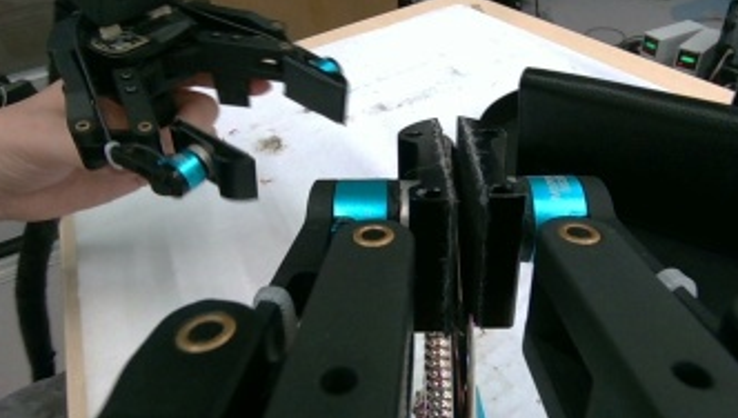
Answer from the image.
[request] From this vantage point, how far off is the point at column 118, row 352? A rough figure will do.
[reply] That's 30 cm.
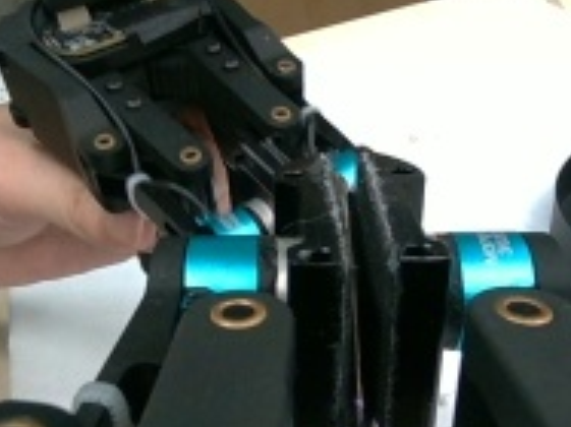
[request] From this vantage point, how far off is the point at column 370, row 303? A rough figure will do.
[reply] That's 9 cm.
